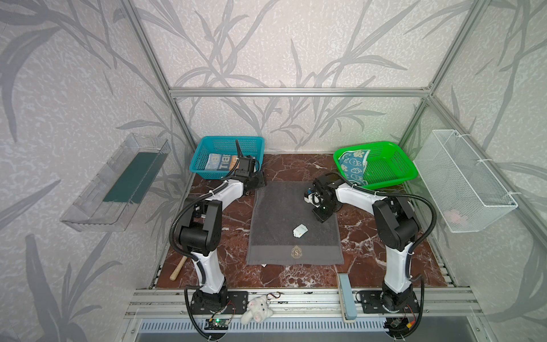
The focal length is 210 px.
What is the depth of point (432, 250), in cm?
89.5
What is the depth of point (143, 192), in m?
0.665
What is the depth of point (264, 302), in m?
0.735
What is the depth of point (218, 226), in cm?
53.2
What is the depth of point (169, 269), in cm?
83.7
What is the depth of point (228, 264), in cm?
84.1
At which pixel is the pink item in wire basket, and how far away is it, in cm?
(453, 216), 73.8 cm
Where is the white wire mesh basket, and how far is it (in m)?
(467, 193), 0.645 m
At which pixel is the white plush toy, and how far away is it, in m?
(258, 308), 0.707 m
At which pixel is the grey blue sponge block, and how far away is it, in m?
(349, 305), 0.698 m
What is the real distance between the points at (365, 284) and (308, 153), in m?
0.716
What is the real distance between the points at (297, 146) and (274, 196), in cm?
37.2
